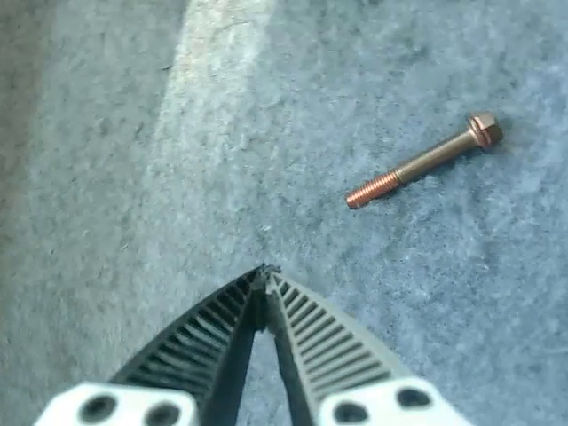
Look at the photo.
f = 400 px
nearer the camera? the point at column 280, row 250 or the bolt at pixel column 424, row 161 bolt at pixel column 424, row 161
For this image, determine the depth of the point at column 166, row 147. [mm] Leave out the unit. 254
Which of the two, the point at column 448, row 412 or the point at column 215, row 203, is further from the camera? point at column 215, row 203
